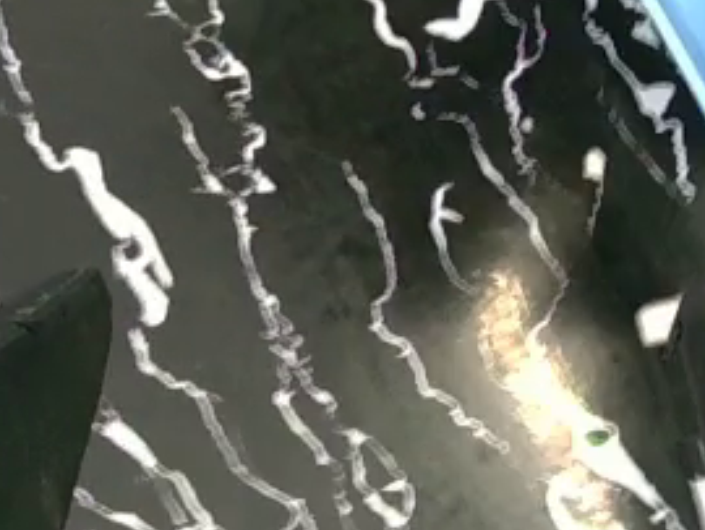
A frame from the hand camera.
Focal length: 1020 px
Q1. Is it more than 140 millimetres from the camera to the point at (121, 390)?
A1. yes

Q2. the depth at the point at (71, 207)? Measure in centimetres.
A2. 28.2 centimetres

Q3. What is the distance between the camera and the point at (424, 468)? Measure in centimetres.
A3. 26.3 centimetres

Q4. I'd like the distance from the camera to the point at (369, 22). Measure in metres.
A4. 0.249 metres

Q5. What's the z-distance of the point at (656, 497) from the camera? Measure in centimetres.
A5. 24.7 centimetres

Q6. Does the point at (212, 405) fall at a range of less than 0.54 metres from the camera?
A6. yes

